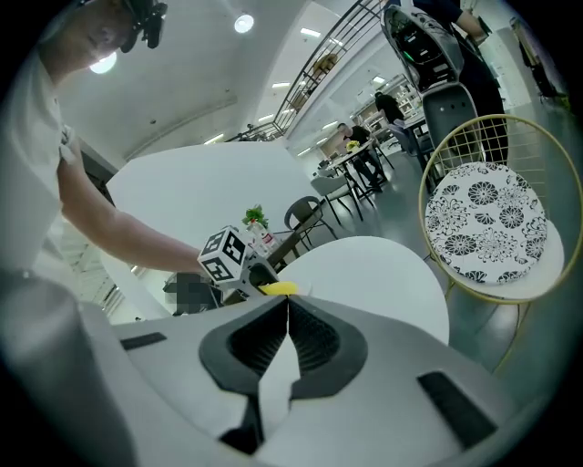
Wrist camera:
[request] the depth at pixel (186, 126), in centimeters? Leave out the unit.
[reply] 377.9
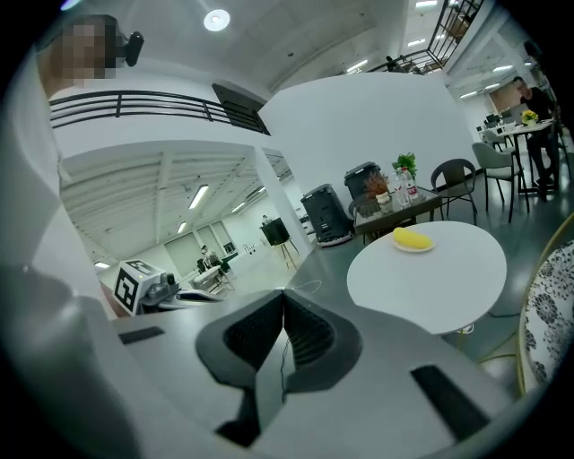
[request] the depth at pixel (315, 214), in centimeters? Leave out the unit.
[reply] 242.6
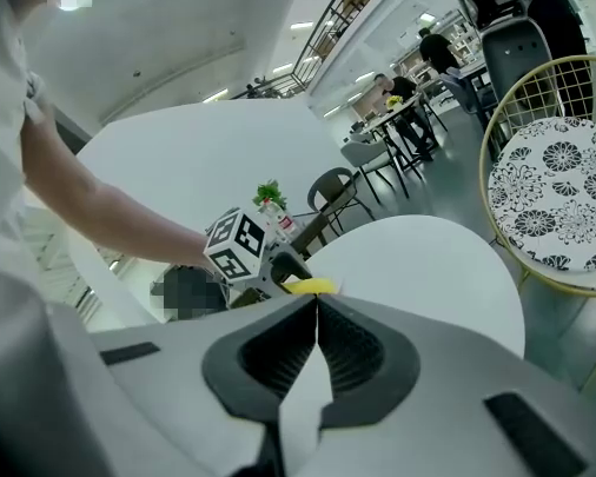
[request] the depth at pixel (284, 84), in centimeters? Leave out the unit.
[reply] 433.4
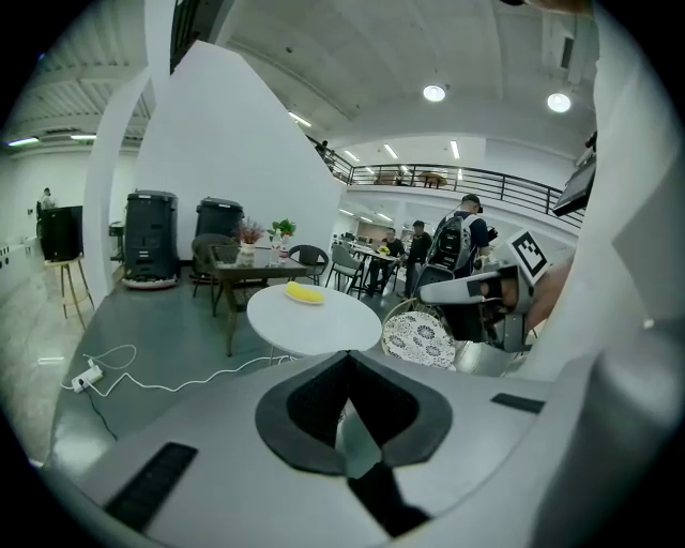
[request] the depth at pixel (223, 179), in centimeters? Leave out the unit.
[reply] 184.2
